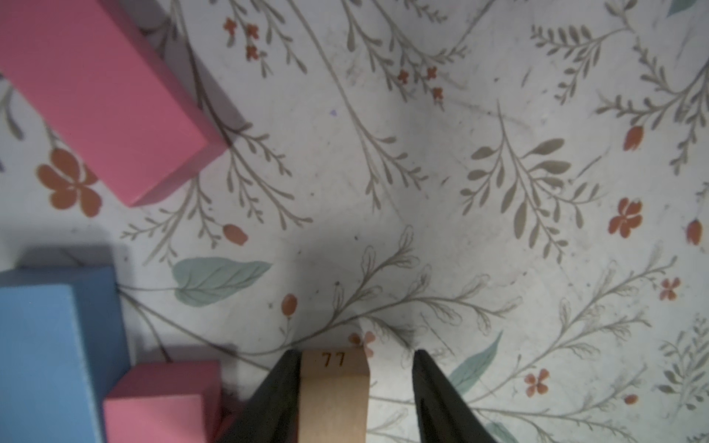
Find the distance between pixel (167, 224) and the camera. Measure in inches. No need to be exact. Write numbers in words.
Three inches.

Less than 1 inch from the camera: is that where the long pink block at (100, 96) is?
Nope.

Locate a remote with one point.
Not in view.

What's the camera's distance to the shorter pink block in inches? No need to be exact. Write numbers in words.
Three inches.

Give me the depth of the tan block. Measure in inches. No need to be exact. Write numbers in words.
Three inches.

